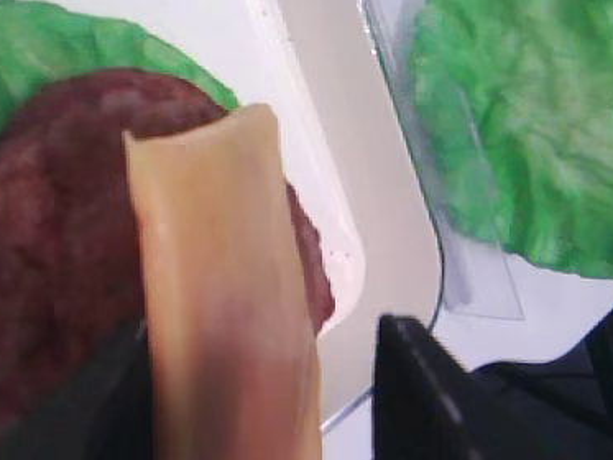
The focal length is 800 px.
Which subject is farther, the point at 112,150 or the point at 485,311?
the point at 485,311

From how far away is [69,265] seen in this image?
151 mm

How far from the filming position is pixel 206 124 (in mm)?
168

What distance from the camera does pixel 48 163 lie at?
0.147m

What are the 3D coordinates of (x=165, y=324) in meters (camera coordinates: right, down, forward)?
(-0.018, 0.012, 0.102)

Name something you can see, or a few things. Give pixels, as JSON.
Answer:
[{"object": "cheese", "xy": [224, 329]}]

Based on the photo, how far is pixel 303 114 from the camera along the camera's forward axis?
240 mm

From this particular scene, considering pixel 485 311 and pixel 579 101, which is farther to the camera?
pixel 485 311

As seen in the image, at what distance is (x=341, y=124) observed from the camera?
242 mm

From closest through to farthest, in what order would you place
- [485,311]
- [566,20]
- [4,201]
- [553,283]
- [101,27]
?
[4,201], [101,27], [566,20], [485,311], [553,283]

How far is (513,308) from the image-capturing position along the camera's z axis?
0.268 m

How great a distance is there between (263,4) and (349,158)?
5.3 centimetres

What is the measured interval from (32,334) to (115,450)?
6.4 centimetres

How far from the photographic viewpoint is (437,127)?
26.1cm

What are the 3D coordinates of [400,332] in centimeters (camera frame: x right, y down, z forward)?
(1.3, 1.4, 11.1)

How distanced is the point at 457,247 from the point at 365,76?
7.7 cm

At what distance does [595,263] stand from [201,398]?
20.2 centimetres

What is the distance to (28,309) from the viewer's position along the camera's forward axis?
0.147m
